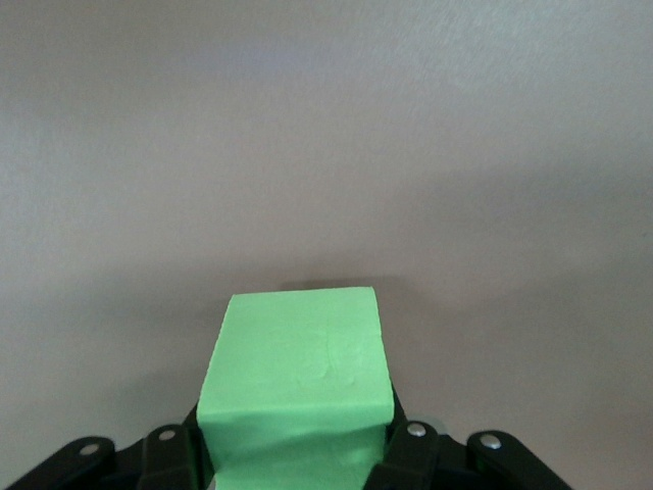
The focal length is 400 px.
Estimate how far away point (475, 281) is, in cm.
19.5
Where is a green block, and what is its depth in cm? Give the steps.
Position in the image: (296, 407)
Endpoints: (202, 388), (391, 388)
Size in pixels = 391 - 202 = 189 px
Real size ≈ 5.8 cm
Distance = focal length * real size / size in pixels = 400 * 5.8 / 189 = 12.3 cm
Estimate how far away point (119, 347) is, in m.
0.20
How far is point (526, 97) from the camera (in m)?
0.17
